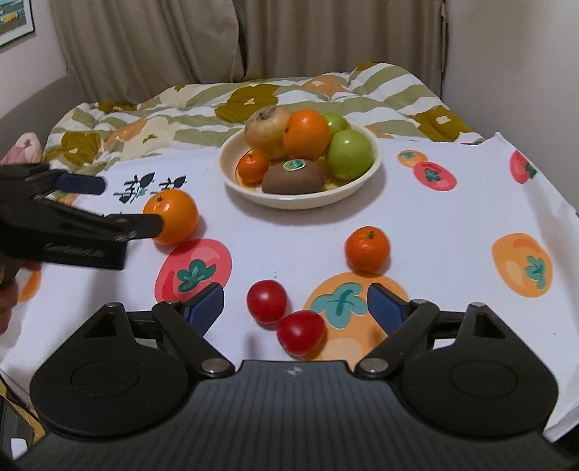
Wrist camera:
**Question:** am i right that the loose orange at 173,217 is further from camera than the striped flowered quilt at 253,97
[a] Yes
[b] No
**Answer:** b

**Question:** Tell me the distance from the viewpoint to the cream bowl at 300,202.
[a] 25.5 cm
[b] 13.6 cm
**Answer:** a

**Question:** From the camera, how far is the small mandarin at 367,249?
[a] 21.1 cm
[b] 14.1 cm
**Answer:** a

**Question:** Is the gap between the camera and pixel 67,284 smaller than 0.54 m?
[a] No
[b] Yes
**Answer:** b

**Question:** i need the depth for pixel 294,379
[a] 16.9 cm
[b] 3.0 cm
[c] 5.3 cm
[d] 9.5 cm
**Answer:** c

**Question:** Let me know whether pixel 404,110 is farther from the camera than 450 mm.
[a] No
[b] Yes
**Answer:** b

